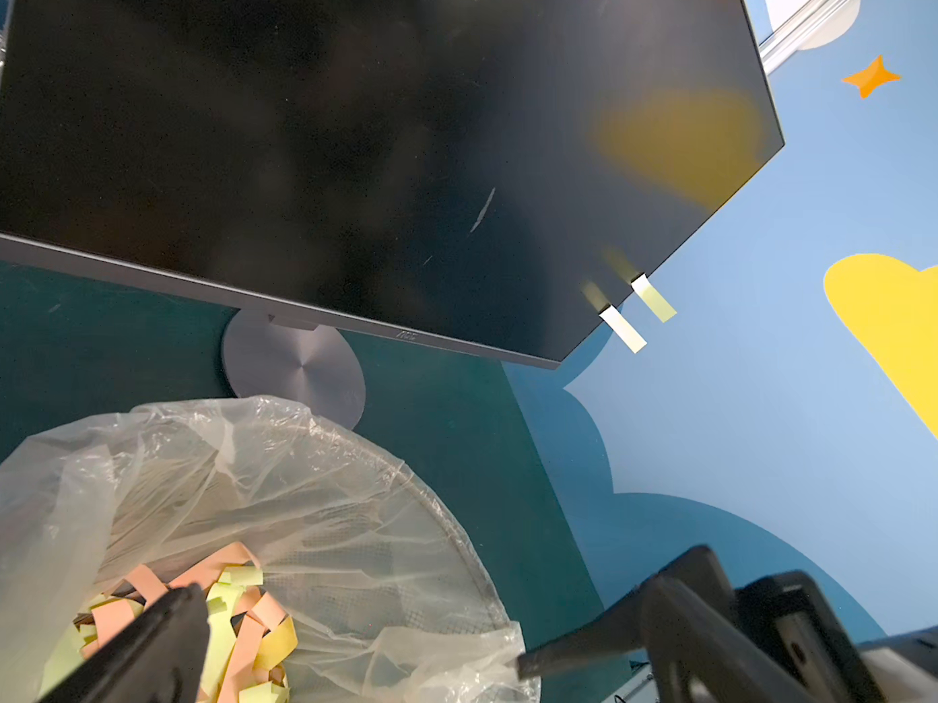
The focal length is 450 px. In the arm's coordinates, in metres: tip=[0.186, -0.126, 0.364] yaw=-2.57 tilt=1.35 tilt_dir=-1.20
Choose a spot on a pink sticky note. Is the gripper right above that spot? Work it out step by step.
Pink sticky note: pixel (269, 611)
Spot straight below the gripper: below the image
Error right in the image ≈ 0.060 m
Error up in the image ≈ 0.056 m
Image right, in the arm's axes = (cos(yaw), sin(yaw)) = (cos(-2.57), sin(-2.57)) = (-0.841, -0.541)
Image up, in the arm's axes = (-sin(yaw), cos(yaw)) = (0.541, -0.841)
Move = error right · image right + error up · image up = 0.060 · (-0.841, -0.541) + 0.056 · (0.541, -0.841) = (-0.020, -0.080) m
Goal = tip + move = (0.186, -0.126) + (-0.020, -0.080) = (0.166, -0.206) m
Distance to move = √((-0.020)² + (-0.080)²) = 0.082 m
Lined up (within 0.02 m)? 0.082 ≥ 0.02, so no
